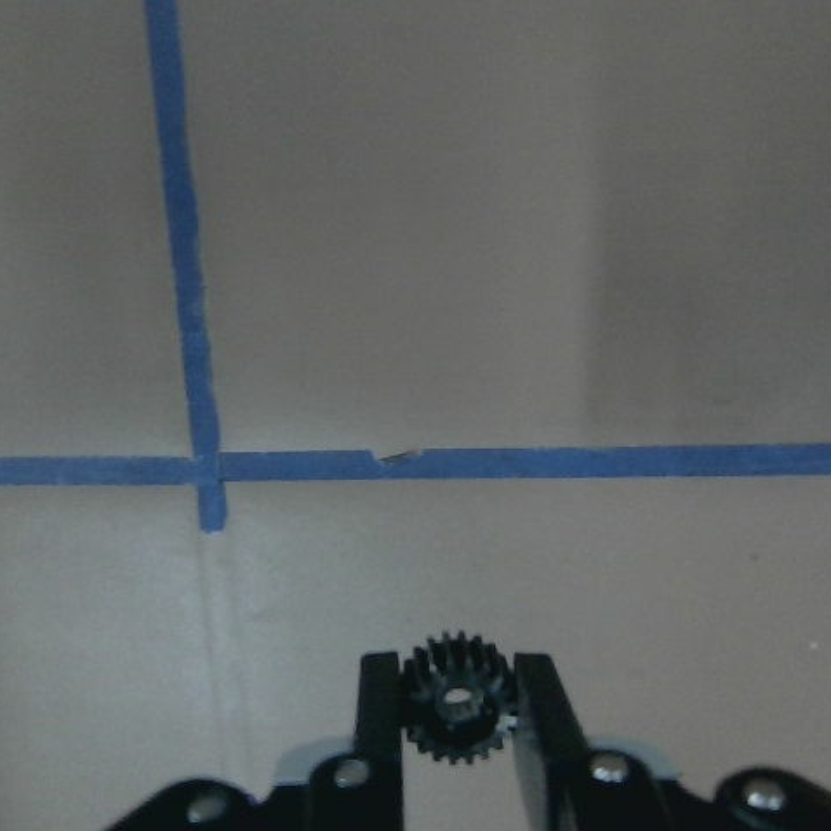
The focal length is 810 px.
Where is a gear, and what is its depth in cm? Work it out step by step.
Position in the image: (459, 687)
Opposite edges: (405, 701), (513, 693)
Size in pixels = √((513 - 405)² + (701 - 693)²) = 108 px
Actual size ≈ 1.9 cm
Distance = focal length · actual size / size in pixels = 810 · 1.9 / 108 = 14.2 cm
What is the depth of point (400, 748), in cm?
12.0
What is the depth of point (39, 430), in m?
0.271
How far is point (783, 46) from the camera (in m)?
0.219
